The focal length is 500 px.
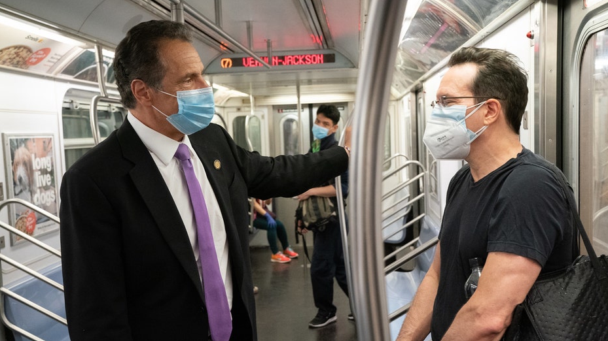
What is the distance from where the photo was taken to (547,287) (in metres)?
1.25

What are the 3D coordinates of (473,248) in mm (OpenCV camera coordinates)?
(481, 222, 1410)

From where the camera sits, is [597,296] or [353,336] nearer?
[597,296]

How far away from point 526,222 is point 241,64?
534cm

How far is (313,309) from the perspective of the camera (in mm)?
5395

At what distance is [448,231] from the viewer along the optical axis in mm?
1564

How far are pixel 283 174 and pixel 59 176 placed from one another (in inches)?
137

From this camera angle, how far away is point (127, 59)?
5.62 ft

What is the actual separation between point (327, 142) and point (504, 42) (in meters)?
1.95

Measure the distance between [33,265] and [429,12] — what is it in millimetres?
3906

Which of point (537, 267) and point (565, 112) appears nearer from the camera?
point (537, 267)

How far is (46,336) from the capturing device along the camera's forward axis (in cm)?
416

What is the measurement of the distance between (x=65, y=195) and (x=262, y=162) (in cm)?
80

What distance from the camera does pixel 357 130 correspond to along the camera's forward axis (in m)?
0.65

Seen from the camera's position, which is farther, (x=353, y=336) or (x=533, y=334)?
(x=353, y=336)

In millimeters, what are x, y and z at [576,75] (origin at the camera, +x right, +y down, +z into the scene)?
(1135, -397, 2075)

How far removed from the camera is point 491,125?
158cm

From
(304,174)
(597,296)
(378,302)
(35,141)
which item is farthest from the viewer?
(35,141)

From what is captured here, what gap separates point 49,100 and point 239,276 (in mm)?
3701

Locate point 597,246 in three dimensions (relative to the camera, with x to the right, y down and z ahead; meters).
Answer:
(1.21, 0.31, 2.05)

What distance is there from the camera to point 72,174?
1477mm

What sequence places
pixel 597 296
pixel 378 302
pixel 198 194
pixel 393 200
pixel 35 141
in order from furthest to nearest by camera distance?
1. pixel 393 200
2. pixel 35 141
3. pixel 198 194
4. pixel 597 296
5. pixel 378 302

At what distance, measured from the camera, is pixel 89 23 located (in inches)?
154
